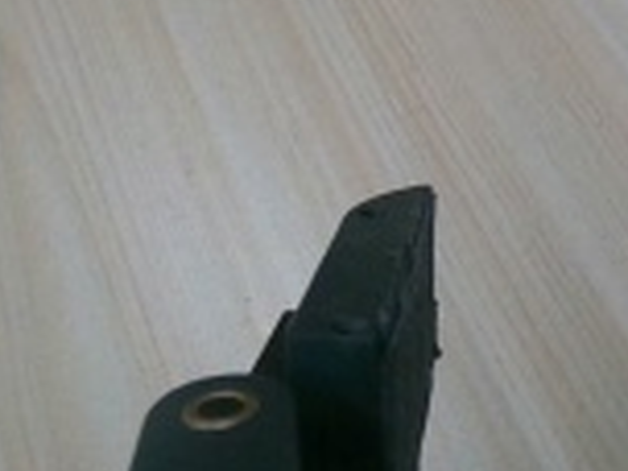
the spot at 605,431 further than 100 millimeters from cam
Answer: yes
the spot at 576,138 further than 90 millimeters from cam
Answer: yes
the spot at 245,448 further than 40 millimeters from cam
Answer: yes
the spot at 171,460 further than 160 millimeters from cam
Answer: no
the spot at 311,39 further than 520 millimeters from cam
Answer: no
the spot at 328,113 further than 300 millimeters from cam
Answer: no
